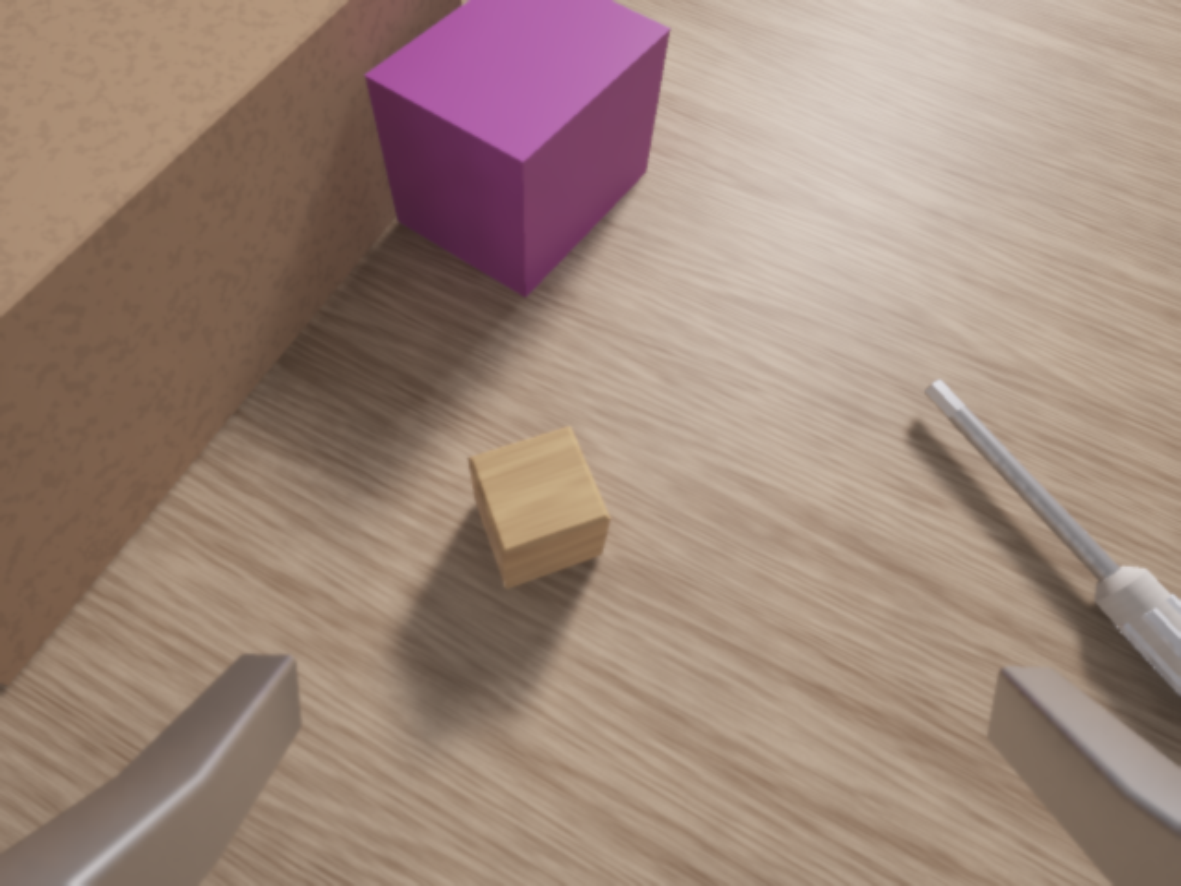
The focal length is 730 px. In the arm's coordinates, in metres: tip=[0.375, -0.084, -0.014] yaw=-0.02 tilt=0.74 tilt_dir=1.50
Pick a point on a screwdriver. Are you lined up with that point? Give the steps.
Screwdriver: pixel (1115, 586)
Going straight down, the gripper lands at: (608, 746)
Gap right in the picture ≈ 0.120 m
Gap up in the picture ≈ 0.037 m
Picture right, in the arm's axes = (cos(yaw), sin(yaw)) = (cos(-0.02), sin(-0.02)) = (1.000, -0.020)
Picture up, in the arm's axes = (-sin(yaw), cos(yaw)) = (0.020, 1.000)
Move = gap right × picture right + gap up × picture up = 0.120 × (1.000, -0.020) + 0.037 × (0.020, 1.000) = (0.121, 0.035) m
New position = tip + move = (0.375, -0.084) + (0.121, 0.035) = (0.496, -0.049) m
Distance to move = √(0.121² + 0.035²) = 0.126 m
Lined up (within 0.02 m)? 0.126 ≥ 0.02, so no
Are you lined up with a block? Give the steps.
Block: pixel (539, 506)
Going straight down, the gripper lands at: (608, 746)
Gap right in the picture ≈ -0.017 m
Gap up in the picture ≈ 0.046 m
Picture right, in the arm's axes = (cos(yaw), sin(yaw)) = (cos(-0.02), sin(-0.02)) = (1.000, -0.020)
Picture up, in the arm's axes = (-sin(yaw), cos(yaw)) = (0.020, 1.000)
Move = gap right × picture right + gap up × picture up = -0.017 × (1.000, -0.020) + 0.046 × (0.020, 1.000) = (-0.016, 0.046) m
New position = tip + move = (0.375, -0.084) + (-0.016, 0.046) = (0.359, -0.038) m
Distance to move = √((-0.016)² + 0.046²) = 0.049 m
Lined up (within 0.02 m)? 0.049 ≥ 0.02, so no
